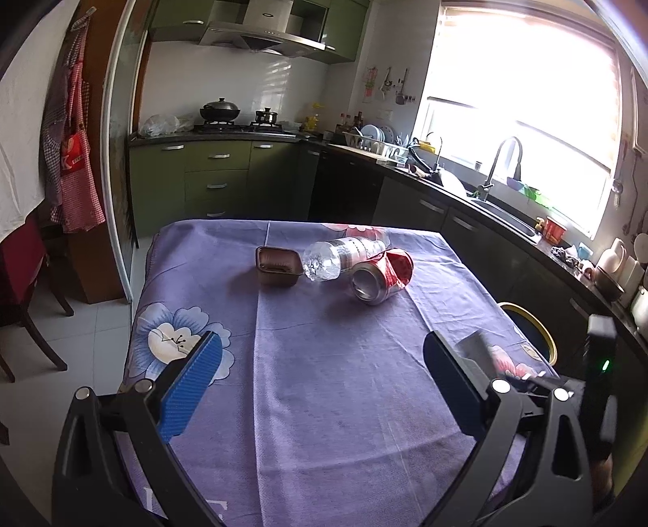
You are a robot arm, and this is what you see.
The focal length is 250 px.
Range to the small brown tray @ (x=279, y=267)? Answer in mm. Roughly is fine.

380 mm

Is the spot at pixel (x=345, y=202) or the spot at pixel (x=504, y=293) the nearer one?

The spot at pixel (x=504, y=293)

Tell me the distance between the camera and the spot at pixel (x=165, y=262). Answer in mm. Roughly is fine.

341 mm

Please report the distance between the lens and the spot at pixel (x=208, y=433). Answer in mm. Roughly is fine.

167 mm

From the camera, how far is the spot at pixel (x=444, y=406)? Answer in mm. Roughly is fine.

232 mm

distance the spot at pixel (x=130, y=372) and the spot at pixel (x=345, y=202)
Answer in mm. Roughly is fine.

1446 mm

